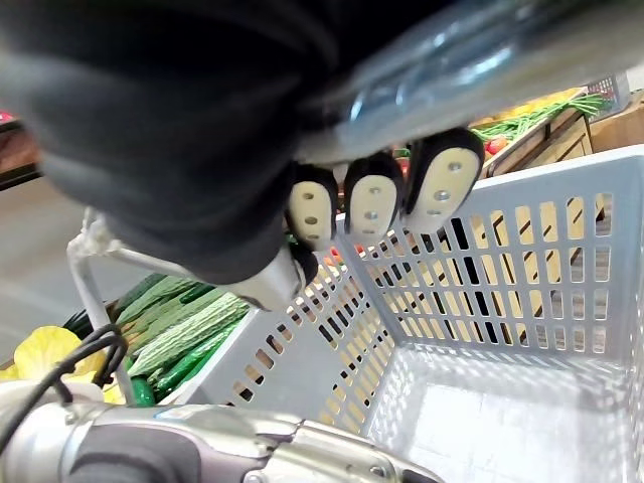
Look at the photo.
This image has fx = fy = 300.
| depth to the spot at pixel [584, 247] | 21.8 centimeters |
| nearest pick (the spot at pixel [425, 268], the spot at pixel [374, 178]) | the spot at pixel [374, 178] |
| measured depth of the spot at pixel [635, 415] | 22.8 centimeters |
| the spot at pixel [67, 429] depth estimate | 11.9 centimeters |
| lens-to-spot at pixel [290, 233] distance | 12.5 centimeters |
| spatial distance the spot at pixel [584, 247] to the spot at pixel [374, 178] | 22.2 centimeters |
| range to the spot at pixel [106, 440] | 10.8 centimeters |
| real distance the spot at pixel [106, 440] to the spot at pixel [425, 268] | 28.0 centimeters |
